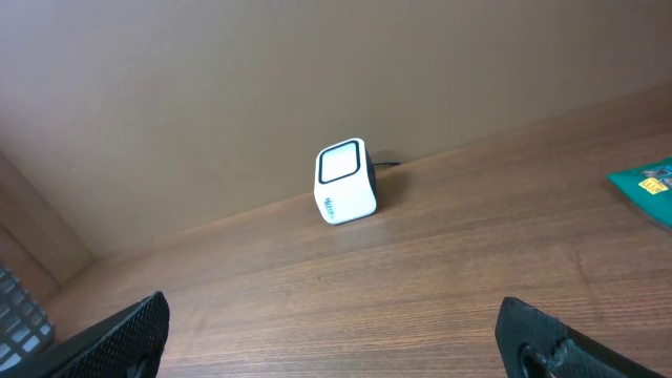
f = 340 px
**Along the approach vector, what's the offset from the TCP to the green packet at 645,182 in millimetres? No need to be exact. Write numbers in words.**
Two hundred twenty-five millimetres

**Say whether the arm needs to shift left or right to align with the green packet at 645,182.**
Right

